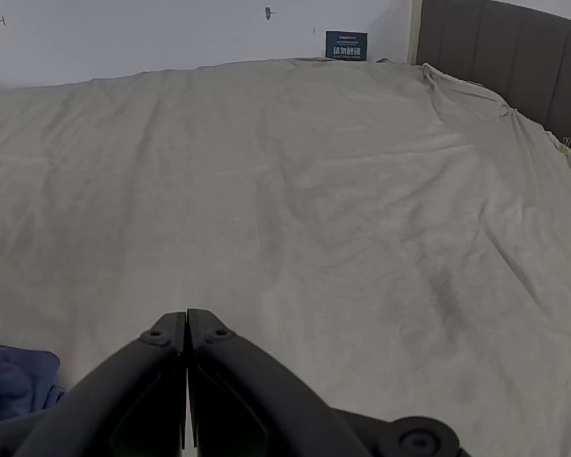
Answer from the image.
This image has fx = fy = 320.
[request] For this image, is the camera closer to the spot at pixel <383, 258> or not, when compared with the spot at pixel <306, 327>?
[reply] nope
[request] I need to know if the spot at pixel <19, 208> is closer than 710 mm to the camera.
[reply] yep
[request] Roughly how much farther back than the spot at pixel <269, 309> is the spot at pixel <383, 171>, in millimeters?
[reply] ~186 mm
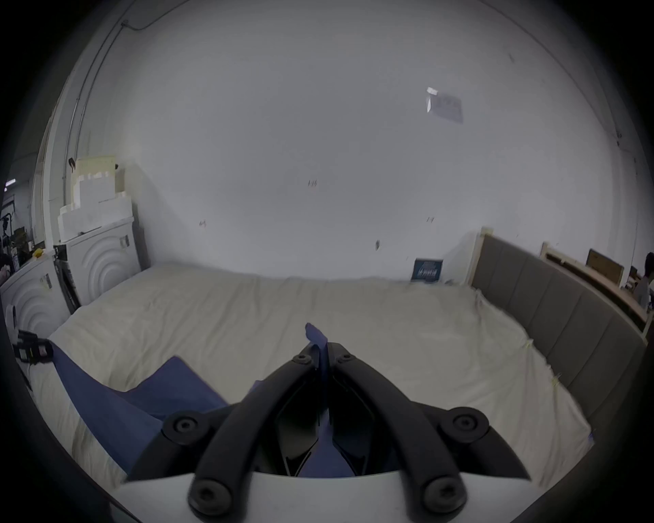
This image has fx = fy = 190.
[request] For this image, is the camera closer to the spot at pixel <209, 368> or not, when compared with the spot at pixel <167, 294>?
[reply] yep
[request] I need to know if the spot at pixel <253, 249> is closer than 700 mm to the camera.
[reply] nope
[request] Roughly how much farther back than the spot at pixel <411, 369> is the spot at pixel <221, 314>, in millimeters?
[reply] ~192 mm
